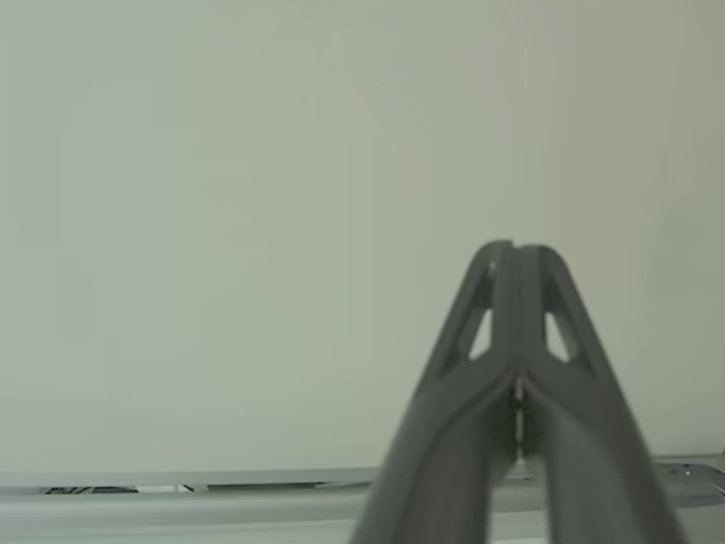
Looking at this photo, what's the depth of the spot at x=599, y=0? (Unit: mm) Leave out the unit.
571

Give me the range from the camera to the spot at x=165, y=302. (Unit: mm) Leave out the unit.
774

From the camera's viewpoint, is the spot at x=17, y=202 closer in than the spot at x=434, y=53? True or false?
false

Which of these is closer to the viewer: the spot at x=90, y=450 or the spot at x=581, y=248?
spot at x=581, y=248

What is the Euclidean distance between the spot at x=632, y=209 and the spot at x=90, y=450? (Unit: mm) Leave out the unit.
657

